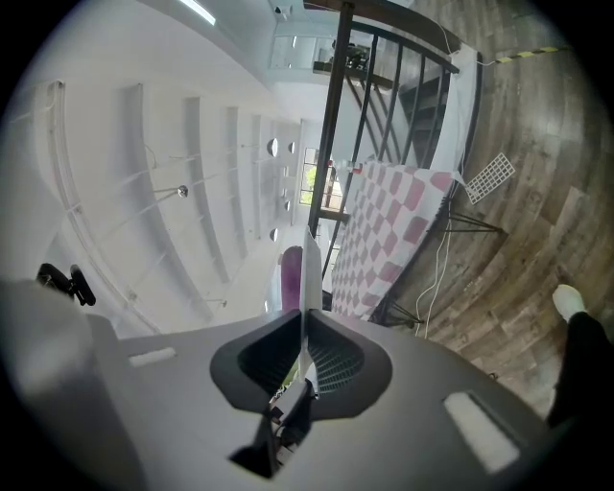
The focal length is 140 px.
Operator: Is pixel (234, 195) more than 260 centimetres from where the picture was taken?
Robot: yes
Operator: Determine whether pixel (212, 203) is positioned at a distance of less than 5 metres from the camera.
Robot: yes
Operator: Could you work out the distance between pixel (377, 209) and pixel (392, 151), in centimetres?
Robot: 223.0 centimetres
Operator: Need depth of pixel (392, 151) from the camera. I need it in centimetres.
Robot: 199.7 centimetres
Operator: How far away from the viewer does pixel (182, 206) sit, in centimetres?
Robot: 264.4 centimetres
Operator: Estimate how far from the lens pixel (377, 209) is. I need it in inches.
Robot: 24.7 inches
